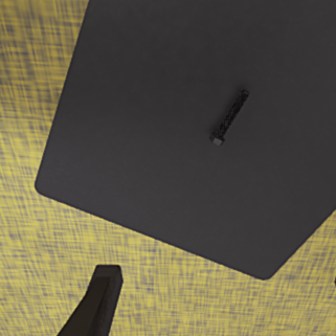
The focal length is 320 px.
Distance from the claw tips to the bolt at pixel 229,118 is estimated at 11.4 centimeters.
